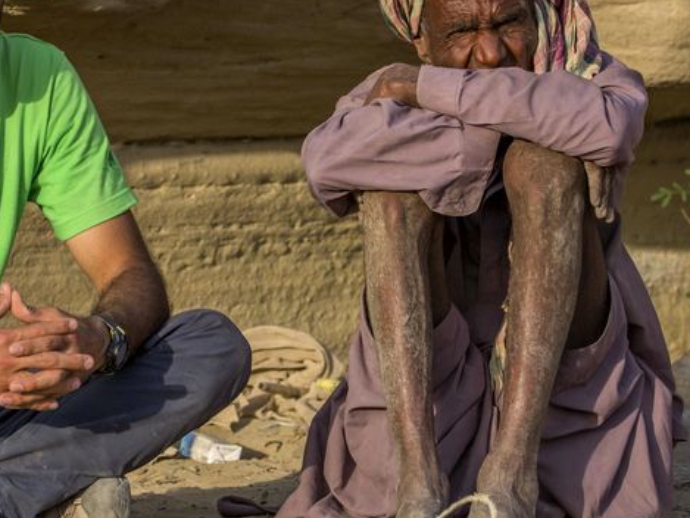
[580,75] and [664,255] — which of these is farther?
[664,255]

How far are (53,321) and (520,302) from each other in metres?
0.90

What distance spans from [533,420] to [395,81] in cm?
72

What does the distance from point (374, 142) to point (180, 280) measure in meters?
2.57

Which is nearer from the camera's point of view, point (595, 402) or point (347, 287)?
point (595, 402)

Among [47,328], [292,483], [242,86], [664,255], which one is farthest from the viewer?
[664,255]

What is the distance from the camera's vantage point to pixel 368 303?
364 cm

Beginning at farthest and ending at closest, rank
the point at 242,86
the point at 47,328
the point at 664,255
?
the point at 664,255, the point at 242,86, the point at 47,328

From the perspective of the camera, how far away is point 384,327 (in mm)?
3565

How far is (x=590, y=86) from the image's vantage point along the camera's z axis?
11.7 ft

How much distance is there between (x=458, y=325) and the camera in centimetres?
375

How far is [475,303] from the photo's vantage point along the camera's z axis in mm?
3839

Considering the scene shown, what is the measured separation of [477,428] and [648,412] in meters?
0.36

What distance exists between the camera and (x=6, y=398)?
3.25 meters

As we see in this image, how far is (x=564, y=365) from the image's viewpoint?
3.74 meters

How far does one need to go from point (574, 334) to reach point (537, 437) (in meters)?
0.31

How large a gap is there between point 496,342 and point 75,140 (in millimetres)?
967

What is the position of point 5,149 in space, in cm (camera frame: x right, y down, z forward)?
(-70, -23, 373)

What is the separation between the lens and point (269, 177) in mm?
6203

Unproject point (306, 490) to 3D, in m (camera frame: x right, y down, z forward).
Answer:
(-0.08, 0.48, 3.83)

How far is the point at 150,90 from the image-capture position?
570cm

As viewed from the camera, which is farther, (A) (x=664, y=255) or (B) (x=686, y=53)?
(A) (x=664, y=255)

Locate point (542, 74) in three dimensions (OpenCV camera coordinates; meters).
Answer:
(0.38, -0.36, 3.61)
